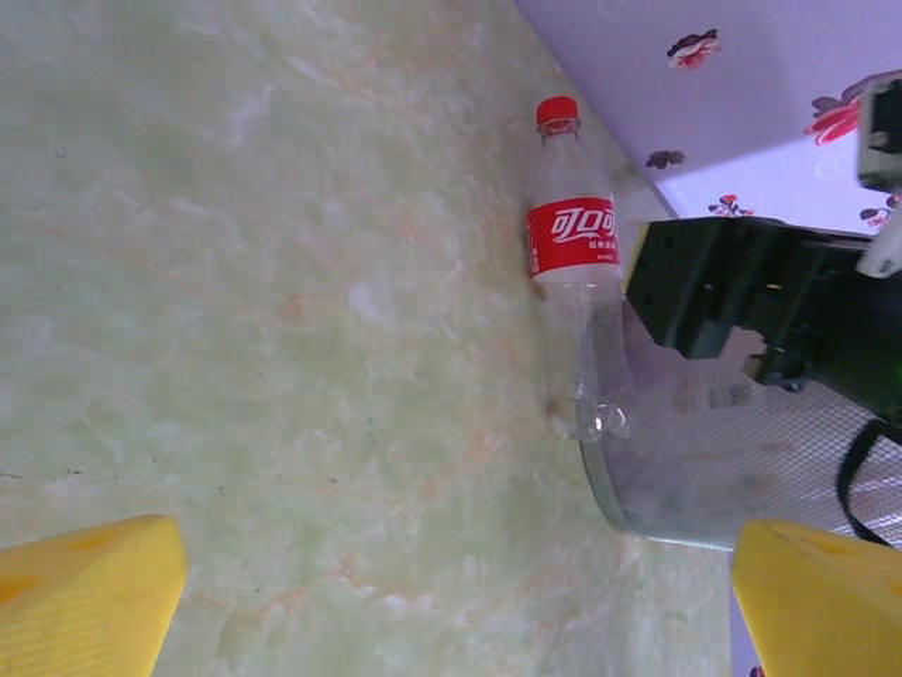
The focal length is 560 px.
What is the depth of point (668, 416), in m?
0.389
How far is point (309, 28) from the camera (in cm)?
27.7
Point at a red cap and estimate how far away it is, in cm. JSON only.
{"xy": [553, 109], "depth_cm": 39.4}
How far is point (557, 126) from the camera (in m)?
0.396
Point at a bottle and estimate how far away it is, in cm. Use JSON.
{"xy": [574, 260], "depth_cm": 36.9}
